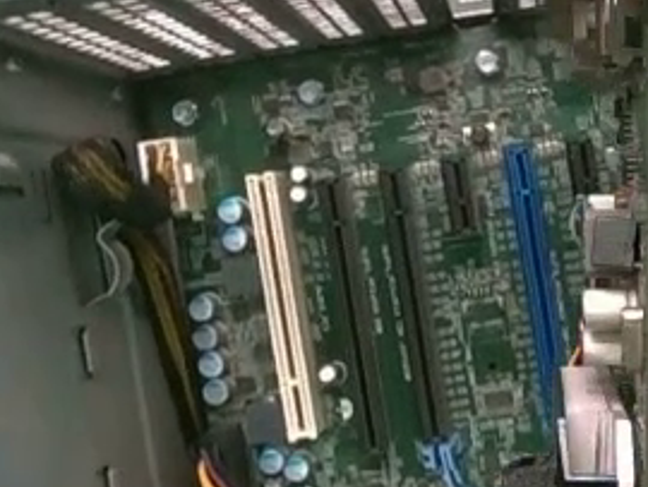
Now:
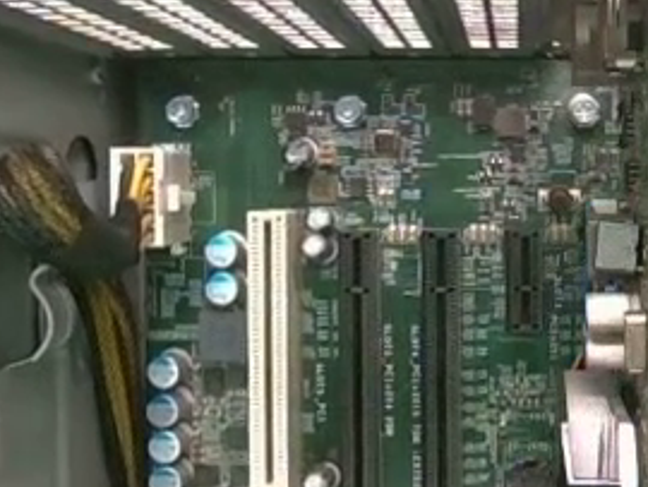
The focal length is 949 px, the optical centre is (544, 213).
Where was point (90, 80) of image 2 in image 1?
[113, 97]
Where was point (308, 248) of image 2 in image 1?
[294, 197]
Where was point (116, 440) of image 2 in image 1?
[172, 363]
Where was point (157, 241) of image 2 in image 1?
[181, 206]
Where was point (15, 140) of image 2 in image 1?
[73, 138]
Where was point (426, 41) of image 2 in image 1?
[357, 29]
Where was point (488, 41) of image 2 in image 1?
[403, 21]
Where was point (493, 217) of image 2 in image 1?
[431, 154]
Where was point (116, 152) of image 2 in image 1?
[142, 144]
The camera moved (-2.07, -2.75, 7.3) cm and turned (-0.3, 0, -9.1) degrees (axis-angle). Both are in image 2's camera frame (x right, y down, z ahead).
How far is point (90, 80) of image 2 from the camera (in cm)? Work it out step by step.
Match in image 1: (113, 97)
Lens distortion: small
Without the rotation = (113, 97) rotated by (0.3, 0, 9.1) degrees = (137, 25)
Parallax in y = 25 - 80 = -55 px
Pixels from centre = 25 - 213 = -188 px
Depth = (focal length * move down - pixels from centre * move ahead) / parallax = (949 * (-2.75) - (-188) * 7.3) / (-55) = (-2609.75 - (-1372.4)) / (-55) = -1237.35 / (-55) = 22.5 cm
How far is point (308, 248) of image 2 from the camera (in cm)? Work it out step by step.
Match in image 1: (294, 197)
Lens distortion: small
Without the rotation = (294, 197) rotated by (0.3, 0, 9.1) degrees = (300, 153)
Parallax in y = 153 - 248 = -95 px
Pixels from centre = 153 - 213 = -60 px
Depth = (focal length * move down - pixels from centre * move ahead) / parallax = (949 * (-2.75) - (-60) * 7.3) / (-95) = (-2609.75 - (-438)) / (-95) = -2171.75 / (-95) = 22.9 cm
